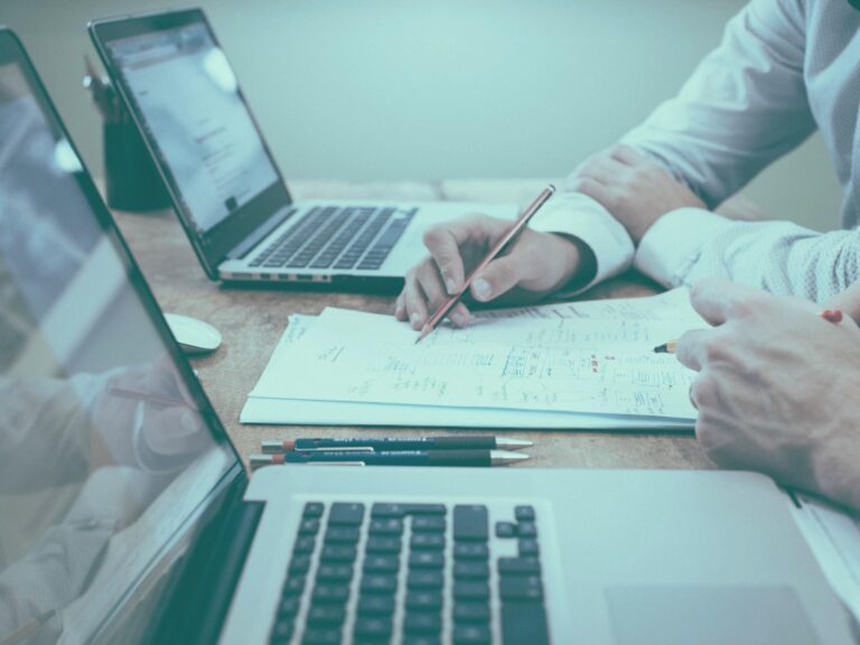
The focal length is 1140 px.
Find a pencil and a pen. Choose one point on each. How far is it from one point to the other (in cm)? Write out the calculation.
Pencil: pixel (824, 314), depth ≈ 56.1 cm
Pen: pixel (395, 457), depth ≈ 54.4 cm
Difference in the image plane ≈ 22.1 cm
Depth difference = 56.1 − 54.4 = 1.7 cm
Distance = √(difference in the image plane² + depth difference²) = √(22.1² + 1.7²) = 22.2 cm
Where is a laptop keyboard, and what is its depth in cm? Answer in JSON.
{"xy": [411, 577], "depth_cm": 45.7}
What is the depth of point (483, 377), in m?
0.62
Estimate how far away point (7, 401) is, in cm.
43.6
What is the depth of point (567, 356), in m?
0.64
